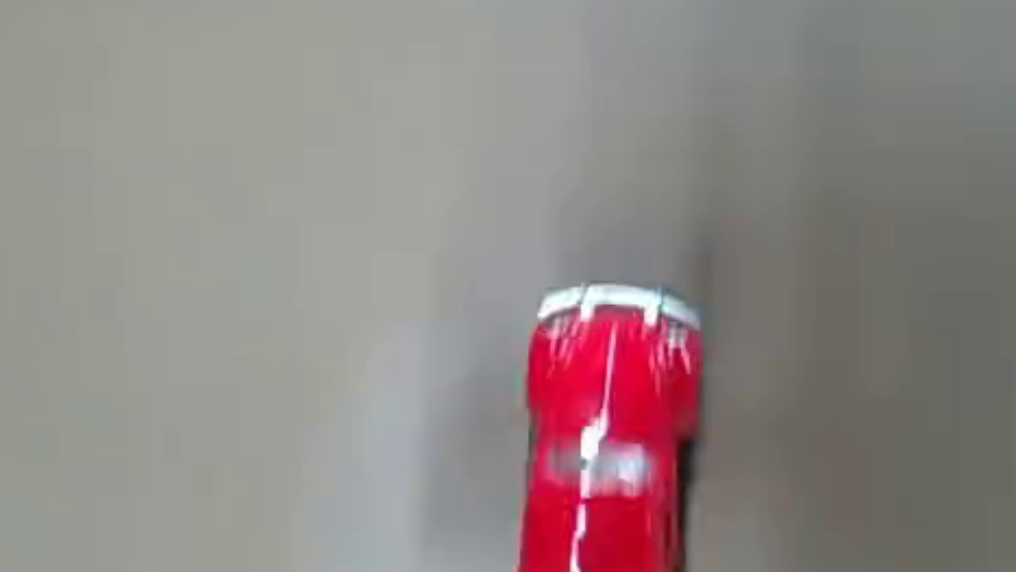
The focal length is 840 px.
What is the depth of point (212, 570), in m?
0.259
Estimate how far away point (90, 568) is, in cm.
26.3
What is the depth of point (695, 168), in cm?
23.5
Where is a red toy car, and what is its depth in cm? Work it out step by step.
Location: (603, 507)
Opposite edges: (522, 503), (683, 515)
Size in pixels = sqrt((683 - 522)**2 + (515 - 503)**2) = 161 px
Real size ~ 4.3 cm
Depth = focal length * real size / size in pixels = 840 * 4.3 / 161 = 22.4 cm
